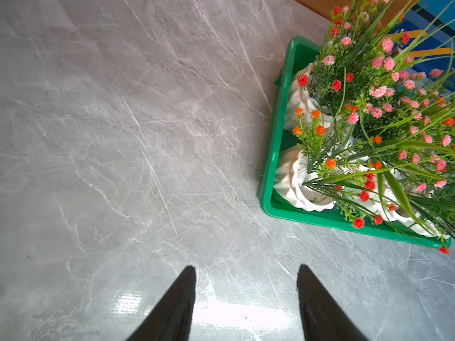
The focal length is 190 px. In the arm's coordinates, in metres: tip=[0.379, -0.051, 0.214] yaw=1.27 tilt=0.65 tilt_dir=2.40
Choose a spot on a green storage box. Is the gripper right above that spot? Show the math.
Green storage box: at (302, 52)
Going straight down, the gripper lands at: (206, 219)
Gap right in the picture: about 0.133 m
Gap up in the picture: about 0.234 m
Picture right, in the arm's axes = (cos(yaw), sin(yaw)) = (cos(1.27), sin(1.27)) = (0.296, 0.955)
Picture up, in the arm's axes = (-sin(yaw), cos(yaw)) = (-0.955, 0.296)
Move = gap right * picture right + gap up * picture up = 0.133 * (0.296, 0.955) + 0.234 * (-0.955, 0.296) = (-0.184, 0.196) m
Target = tip + move = (0.379, -0.051) + (-0.184, 0.196) = (0.195, 0.145) m
Distance to move = sqrt((-0.184)^2 + 0.196^2) = 0.269 m
Lined up (within 0.02 m)? 0.269 >= 0.02, so no
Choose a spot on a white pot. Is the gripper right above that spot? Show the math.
White pot: at (290, 176)
Going straight down, the gripper lands at: (206, 219)
Gap right in the picture: about 0.097 m
Gap up in the picture: about 0.055 m
Picture right, in the arm's axes = (cos(yaw), sin(yaw)) = (cos(1.27), sin(1.27)) = (0.296, 0.955)
Picture up, in the arm's axes = (-sin(yaw), cos(yaw)) = (-0.955, 0.296)
Move = gap right * picture right + gap up * picture up = 0.097 * (0.296, 0.955) + 0.055 * (-0.955, 0.296) = (-0.024, 0.109) m
Target = tip + move = (0.379, -0.051) + (-0.024, 0.109) = (0.355, 0.058) m
Distance to move = sqrt((-0.024)^2 + 0.109^2) = 0.112 m
Lined up (within 0.02 m)? 0.112 >= 0.02, so no
